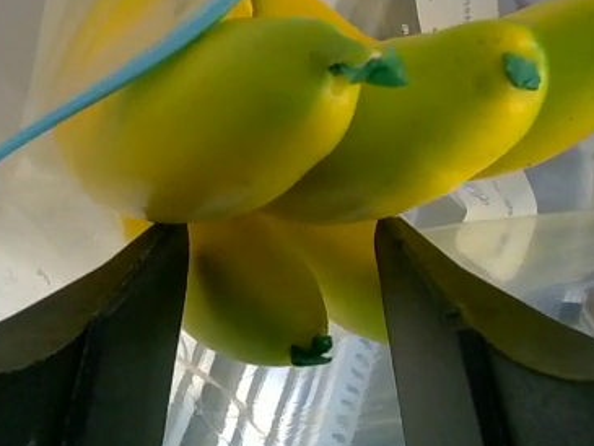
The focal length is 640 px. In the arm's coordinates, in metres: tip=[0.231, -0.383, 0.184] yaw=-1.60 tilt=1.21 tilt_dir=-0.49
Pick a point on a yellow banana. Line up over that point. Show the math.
Yellow banana: pixel (415, 140)
Spot straight below the gripper: (285, 229)
Error right in the image ≈ -0.009 m (measured in the arm's xy plane; from this camera angle, the point appears right of the landing spot)
Error up in the image ≈ 0.017 m
Image right, in the arm's axes = (cos(yaw), sin(yaw)) = (cos(-1.60), sin(-1.60)) = (-0.029, -1.000)
Image up, in the arm's axes = (-sin(yaw), cos(yaw)) = (1.000, -0.029)
Move = error right × image right + error up × image up = -0.009 × (-0.029, -1.000) + 0.017 × (1.000, -0.029) = (0.017, 0.009) m
Target = tip + move = (0.231, -0.383) + (0.017, 0.009) = (0.248, -0.374) m
Distance to move = √(0.017² + 0.009²) = 0.019 m
Lined up already (within 0.02 m)? 0.019 < 0.02, so yes
